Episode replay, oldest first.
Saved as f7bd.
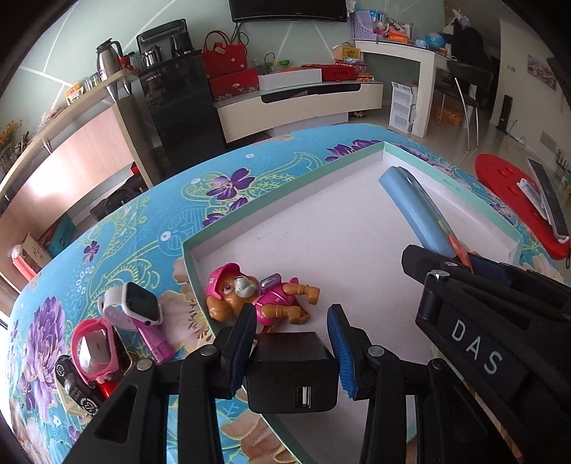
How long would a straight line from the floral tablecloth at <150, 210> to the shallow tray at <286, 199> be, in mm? 203
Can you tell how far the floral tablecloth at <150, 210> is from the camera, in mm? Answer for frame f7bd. 270
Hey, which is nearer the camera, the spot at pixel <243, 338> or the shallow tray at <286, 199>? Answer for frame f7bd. spot at pixel <243, 338>
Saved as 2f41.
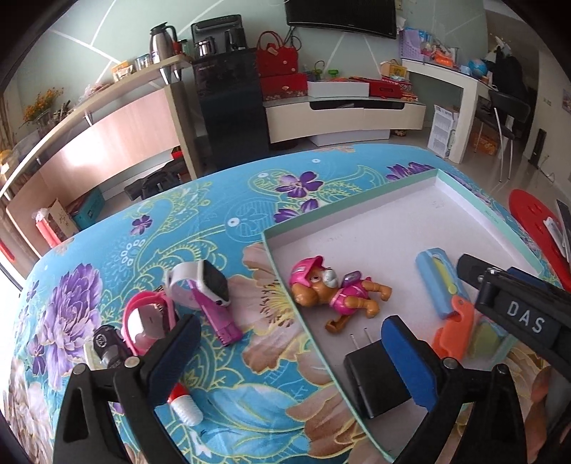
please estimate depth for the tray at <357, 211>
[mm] 253
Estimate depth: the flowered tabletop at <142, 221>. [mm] 286
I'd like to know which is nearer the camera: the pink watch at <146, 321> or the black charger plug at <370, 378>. black charger plug
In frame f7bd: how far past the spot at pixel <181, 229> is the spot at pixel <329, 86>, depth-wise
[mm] 913
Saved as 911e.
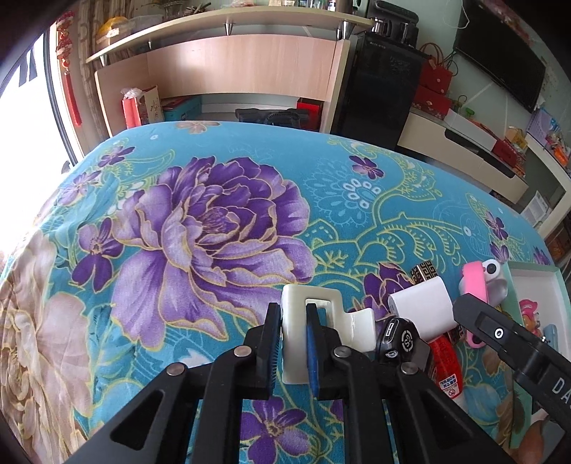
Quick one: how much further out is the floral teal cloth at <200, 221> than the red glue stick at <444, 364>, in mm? 72
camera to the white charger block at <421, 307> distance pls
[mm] 130
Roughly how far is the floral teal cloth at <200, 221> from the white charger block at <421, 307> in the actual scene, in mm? 191
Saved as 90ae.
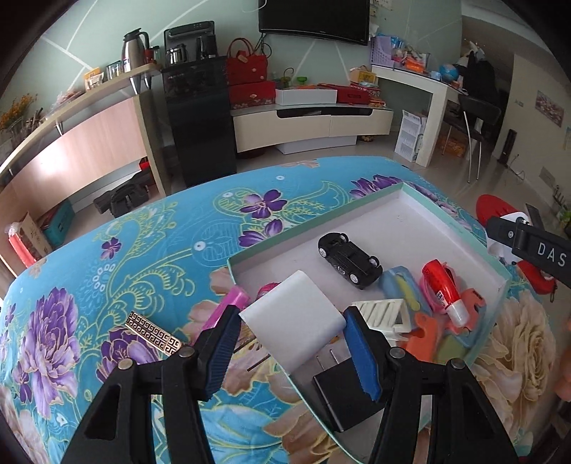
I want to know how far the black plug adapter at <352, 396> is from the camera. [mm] 130
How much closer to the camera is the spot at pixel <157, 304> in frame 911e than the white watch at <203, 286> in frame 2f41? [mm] 29
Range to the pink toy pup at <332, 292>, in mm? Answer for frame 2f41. 167
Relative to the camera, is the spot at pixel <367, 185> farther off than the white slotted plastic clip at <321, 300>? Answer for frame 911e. yes
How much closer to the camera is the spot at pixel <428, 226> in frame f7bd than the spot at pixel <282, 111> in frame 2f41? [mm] 946
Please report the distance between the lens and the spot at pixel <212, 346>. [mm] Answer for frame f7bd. 76
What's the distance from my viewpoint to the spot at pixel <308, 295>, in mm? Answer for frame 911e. 111
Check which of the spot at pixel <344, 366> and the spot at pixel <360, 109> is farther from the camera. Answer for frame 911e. spot at pixel <360, 109>
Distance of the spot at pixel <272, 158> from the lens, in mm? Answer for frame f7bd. 308
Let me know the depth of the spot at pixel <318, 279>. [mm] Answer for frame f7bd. 183
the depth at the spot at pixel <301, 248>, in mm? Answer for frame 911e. 176
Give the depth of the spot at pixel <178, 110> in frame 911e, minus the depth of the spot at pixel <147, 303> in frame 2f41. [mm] 885
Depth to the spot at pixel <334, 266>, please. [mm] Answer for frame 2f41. 214
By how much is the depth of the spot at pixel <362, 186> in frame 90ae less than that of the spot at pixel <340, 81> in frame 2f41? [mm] 699
